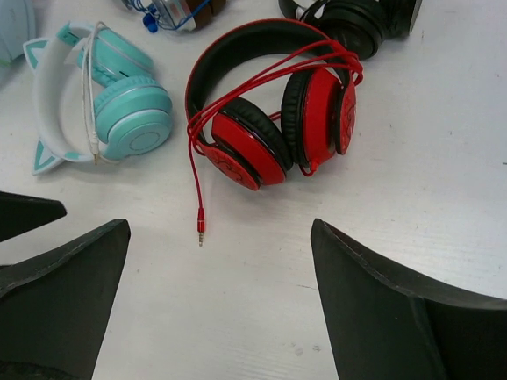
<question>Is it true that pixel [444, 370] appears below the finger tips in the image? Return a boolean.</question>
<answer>True.</answer>
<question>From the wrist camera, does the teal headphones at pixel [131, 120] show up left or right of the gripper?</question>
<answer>Left.</answer>
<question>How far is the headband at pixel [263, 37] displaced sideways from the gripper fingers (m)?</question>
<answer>0.037 m right.</answer>
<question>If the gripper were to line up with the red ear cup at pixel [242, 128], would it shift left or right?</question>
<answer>Right.</answer>
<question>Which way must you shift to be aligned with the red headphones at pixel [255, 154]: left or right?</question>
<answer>Right.</answer>
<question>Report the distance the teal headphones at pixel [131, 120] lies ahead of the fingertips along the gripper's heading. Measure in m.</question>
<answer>0.178 m.</answer>
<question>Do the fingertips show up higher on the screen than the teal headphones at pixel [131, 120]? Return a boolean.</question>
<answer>False.</answer>
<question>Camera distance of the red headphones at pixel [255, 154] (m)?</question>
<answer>0.281 m.</answer>
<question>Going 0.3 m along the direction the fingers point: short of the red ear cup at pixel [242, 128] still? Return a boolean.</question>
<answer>False</answer>
